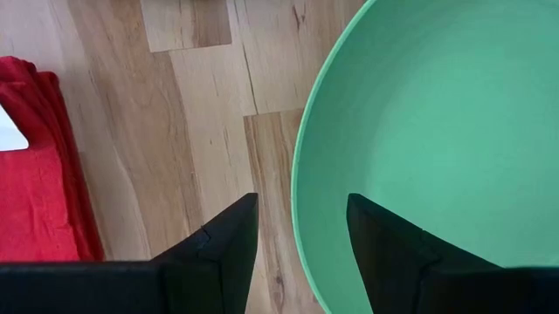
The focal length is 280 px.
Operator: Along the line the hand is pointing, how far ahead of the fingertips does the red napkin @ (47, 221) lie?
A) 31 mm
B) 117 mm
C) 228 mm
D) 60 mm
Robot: A
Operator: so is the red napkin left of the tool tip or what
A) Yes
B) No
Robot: A
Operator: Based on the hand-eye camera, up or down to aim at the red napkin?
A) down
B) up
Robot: A
